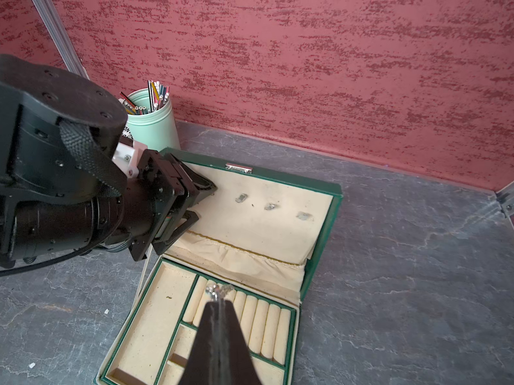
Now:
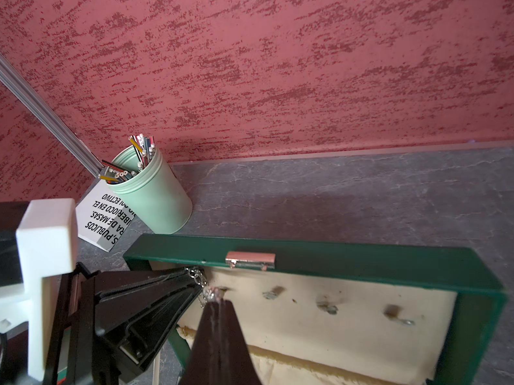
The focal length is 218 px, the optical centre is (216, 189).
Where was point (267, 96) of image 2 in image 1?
[263, 87]
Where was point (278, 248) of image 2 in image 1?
[253, 167]
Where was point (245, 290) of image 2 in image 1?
[226, 196]
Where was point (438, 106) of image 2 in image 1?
[372, 134]
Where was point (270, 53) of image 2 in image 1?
[275, 54]
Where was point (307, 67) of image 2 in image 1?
[298, 75]
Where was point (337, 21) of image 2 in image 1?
[326, 49]
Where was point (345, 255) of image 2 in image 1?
[286, 176]
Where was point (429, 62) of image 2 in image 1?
[374, 101]
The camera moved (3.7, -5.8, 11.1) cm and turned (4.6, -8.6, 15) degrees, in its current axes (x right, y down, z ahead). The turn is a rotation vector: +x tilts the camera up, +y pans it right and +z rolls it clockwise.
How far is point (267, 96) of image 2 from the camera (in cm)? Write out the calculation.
In image 1: (263, 87)
Lens distortion: small, but non-square pixels can throw off triangulation
Estimated depth ~ 42.9 cm
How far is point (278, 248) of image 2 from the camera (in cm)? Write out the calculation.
In image 1: (253, 167)
Lens distortion: small
Without the rotation = (253, 167) rotated by (-4.6, 8.6, -15) degrees = (282, 171)
Disparity in y = 171 - 248 = -77 px
Pixels from centre = 171 - 189 = -18 px
Depth = (focal length * move down - pixels from centre * move ahead) / disparity = (218 * (-5.8) - (-18) * 11.1) / (-77) = (-1264.4 - (-199.8)) / (-77) = -1064.6 / (-77) = 13.8 cm
